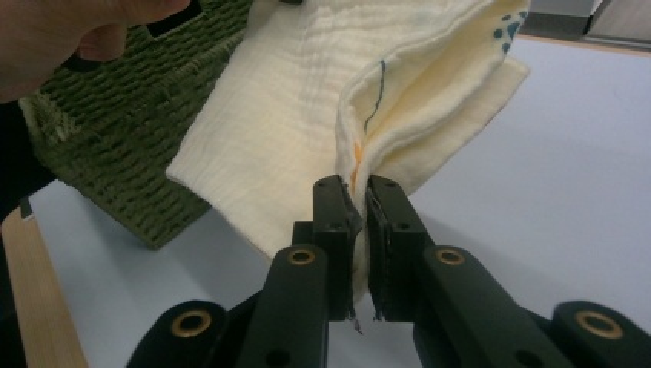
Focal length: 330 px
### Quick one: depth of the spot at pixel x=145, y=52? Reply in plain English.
The spot at pixel x=145, y=52 is at a depth of 44.0 cm.

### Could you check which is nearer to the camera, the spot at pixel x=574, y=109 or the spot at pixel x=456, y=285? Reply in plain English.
Between the spot at pixel x=574, y=109 and the spot at pixel x=456, y=285, the one closer to the camera is the spot at pixel x=456, y=285.

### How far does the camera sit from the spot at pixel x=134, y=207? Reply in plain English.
In this image, the depth of the spot at pixel x=134, y=207 is roughly 25.5 cm.

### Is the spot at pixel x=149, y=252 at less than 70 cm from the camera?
yes

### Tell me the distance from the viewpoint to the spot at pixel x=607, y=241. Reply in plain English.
The depth of the spot at pixel x=607, y=241 is 20.8 cm.

